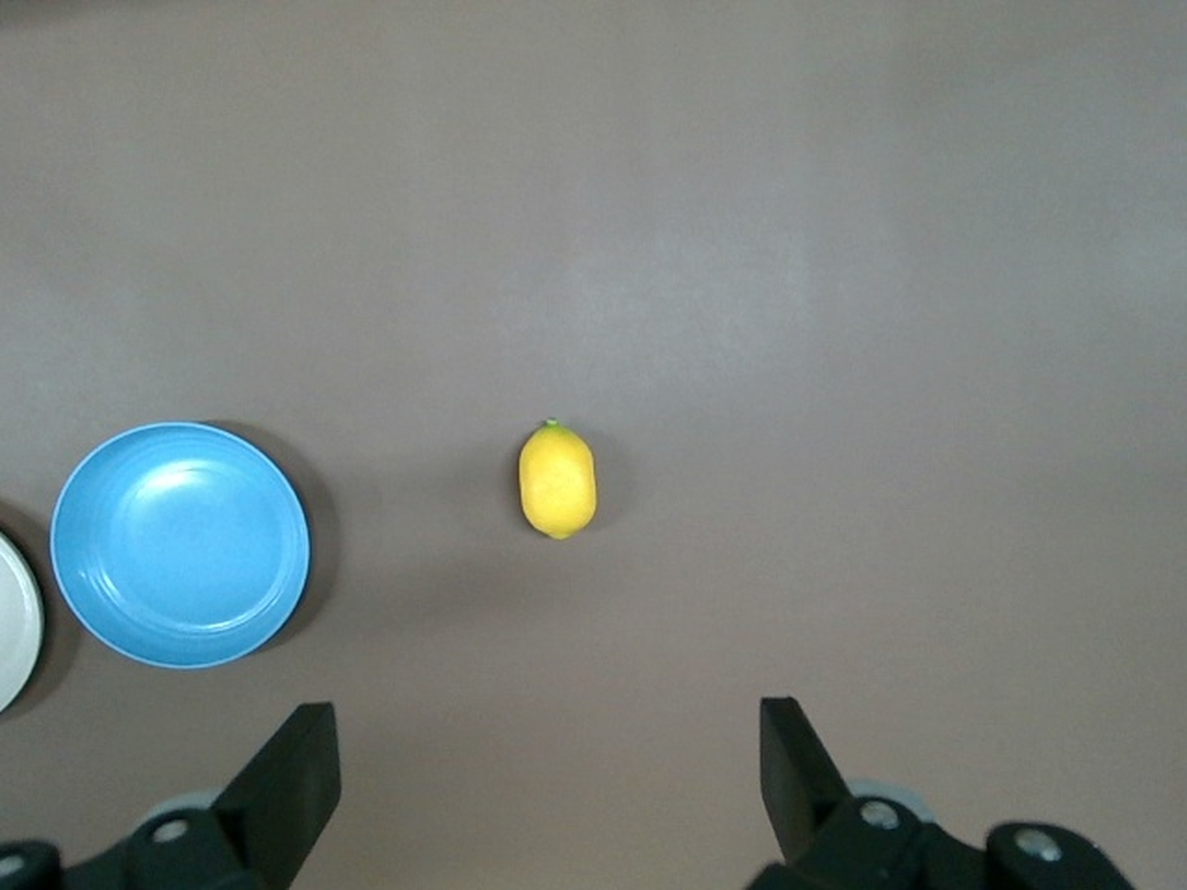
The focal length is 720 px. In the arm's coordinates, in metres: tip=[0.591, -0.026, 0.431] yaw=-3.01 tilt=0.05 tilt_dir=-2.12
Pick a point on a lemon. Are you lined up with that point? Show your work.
Lemon: pixel (559, 490)
Spot straight below the gripper: (564, 488)
Offset right in the image ≈ -0.004 m
Offset up in the image ≈ -0.001 m
Image right, in the arm's axes = (cos(yaw), sin(yaw)) = (cos(-3.01), sin(-3.01)) = (-0.991, -0.131)
Image up, in the arm's axes = (-sin(yaw), cos(yaw)) = (0.131, -0.991)
Move = offset right × image right + offset up × image up = -0.004 × (-0.991, -0.131) + (-0.001) × (0.131, -0.991) = (0.004, 0.002) m
Target = tip + move = (0.591, -0.026) + (0.004, 0.002) = (0.595, -0.024) m
Length of the move = √(0.004² + 0.002²) = 0.004 m
Lined up (within 0.02 m)? 0.004 < 0.02, so yes
